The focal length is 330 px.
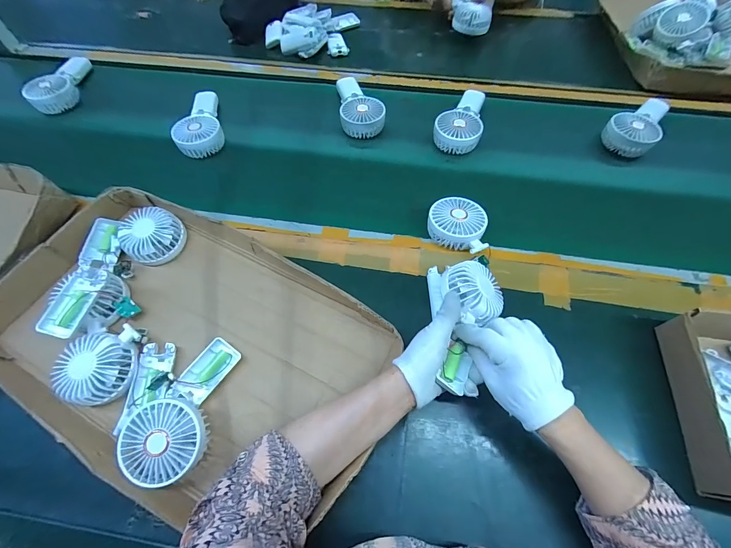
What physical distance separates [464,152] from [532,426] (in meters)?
0.495

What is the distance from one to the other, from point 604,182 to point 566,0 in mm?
576

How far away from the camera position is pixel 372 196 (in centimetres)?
62.7

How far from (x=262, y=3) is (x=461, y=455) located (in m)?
1.055

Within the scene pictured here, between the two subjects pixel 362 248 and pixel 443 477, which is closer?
pixel 443 477

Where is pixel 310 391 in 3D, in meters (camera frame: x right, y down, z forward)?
(-0.072, 0.153, 0.427)

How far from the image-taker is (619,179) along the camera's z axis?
2.229 feet

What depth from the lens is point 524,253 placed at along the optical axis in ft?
1.679

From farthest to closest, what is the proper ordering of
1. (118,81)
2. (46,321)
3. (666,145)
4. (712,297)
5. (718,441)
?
(118,81)
(666,145)
(712,297)
(46,321)
(718,441)

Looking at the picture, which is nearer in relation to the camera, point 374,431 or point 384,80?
point 374,431

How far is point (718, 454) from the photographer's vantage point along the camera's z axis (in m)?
0.342

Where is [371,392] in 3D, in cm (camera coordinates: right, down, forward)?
(0.6, 12.5, 34.9)

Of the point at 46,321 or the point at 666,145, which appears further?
the point at 666,145

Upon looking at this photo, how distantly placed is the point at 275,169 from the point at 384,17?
24.46 inches

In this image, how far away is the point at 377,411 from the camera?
0.346 meters

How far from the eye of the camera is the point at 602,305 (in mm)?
469

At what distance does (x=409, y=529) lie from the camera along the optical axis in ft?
1.189

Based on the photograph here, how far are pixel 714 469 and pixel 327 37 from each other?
1.011 metres

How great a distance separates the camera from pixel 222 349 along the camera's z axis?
44.5cm

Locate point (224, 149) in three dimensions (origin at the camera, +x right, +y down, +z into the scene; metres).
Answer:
(-0.284, -0.250, 0.661)

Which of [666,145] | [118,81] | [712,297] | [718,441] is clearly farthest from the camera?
[118,81]

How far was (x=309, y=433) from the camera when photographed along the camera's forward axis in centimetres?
34.0

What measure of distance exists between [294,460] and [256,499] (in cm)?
4.5
